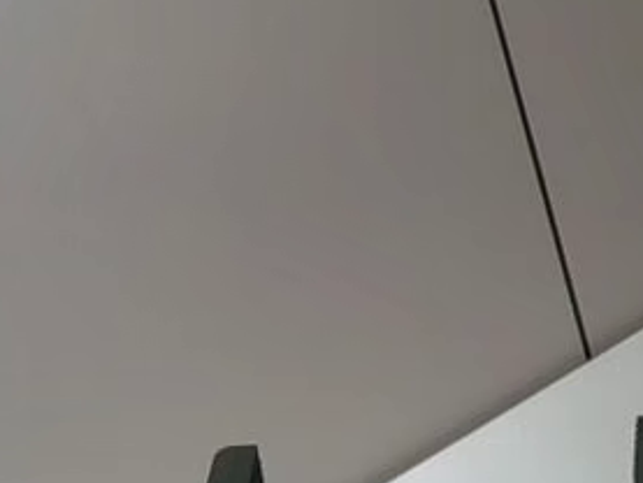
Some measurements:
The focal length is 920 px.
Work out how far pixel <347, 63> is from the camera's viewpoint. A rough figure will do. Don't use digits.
Forty-nine centimetres

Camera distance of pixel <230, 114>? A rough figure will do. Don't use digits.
Forty-seven centimetres

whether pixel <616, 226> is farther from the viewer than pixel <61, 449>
Yes

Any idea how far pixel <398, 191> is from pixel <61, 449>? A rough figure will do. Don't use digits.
Twenty-two centimetres

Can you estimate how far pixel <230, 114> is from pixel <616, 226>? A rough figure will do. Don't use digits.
Twenty-seven centimetres

